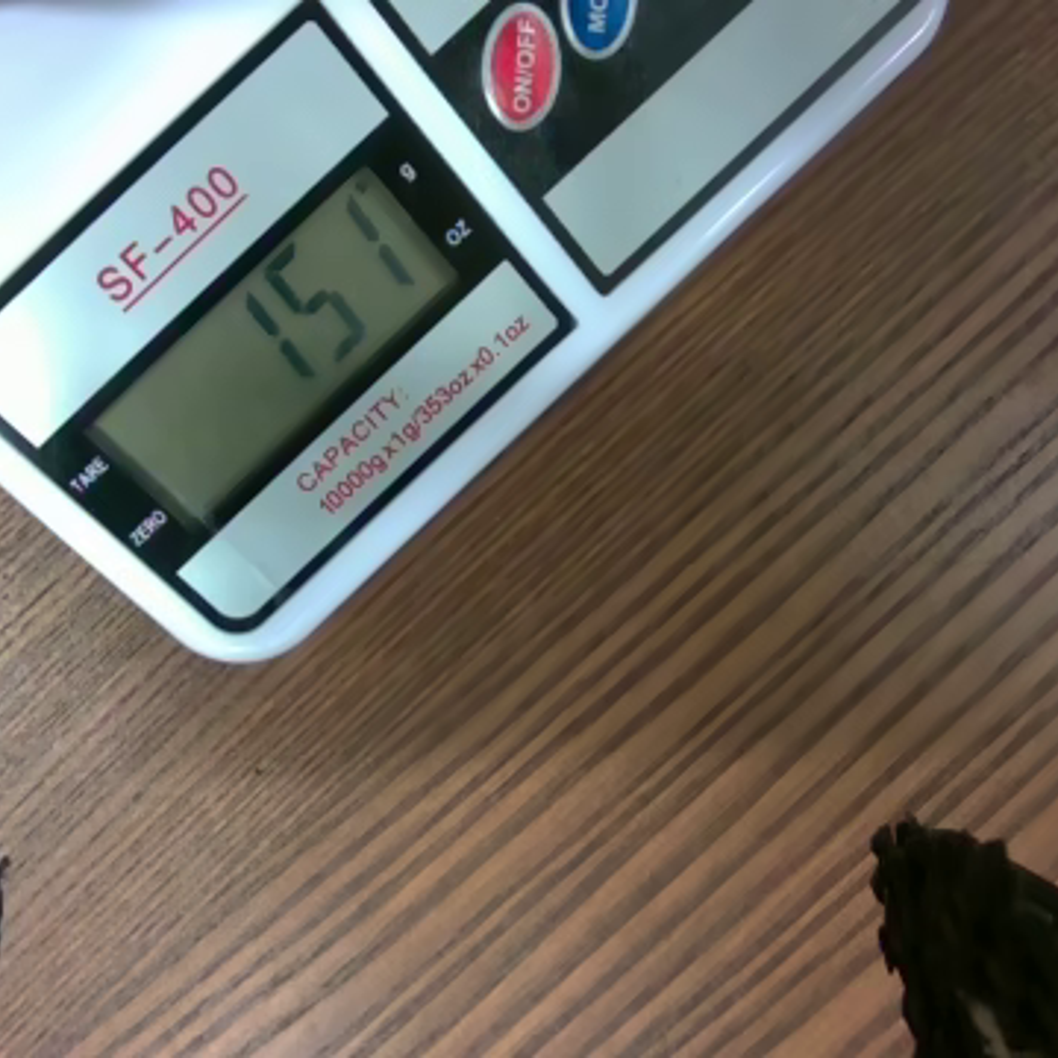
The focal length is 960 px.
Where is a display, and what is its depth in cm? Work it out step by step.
Position in the image: (301, 324)
Edge pixels: (147, 478), (407, 218)
Span in pixels = √((407 - 147)² + (478 - 218)²) = 368 px
Real span ≈ 5.0 cm
Distance = focal length × real span / span in pixels = 960 × 5.0 / 368 = 13.0 cm
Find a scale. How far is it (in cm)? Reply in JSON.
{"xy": [230, 245], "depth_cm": 12.5}
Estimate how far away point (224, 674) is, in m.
0.157
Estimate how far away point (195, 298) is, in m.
0.126
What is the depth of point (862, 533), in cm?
16.9
